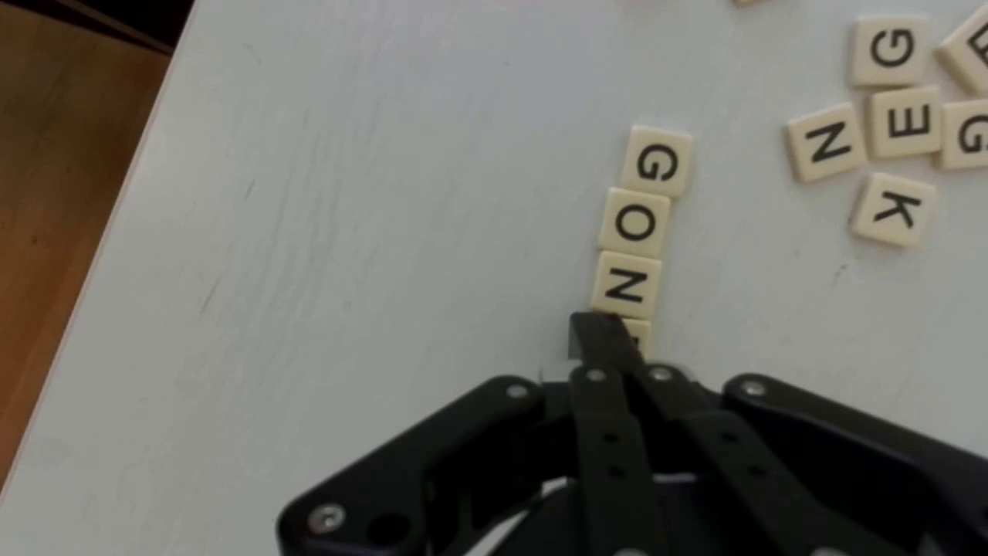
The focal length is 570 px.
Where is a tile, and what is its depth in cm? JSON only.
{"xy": [897, 201], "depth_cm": 16.6}
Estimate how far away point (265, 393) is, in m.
0.18
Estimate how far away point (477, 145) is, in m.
0.17
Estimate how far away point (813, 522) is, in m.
0.07
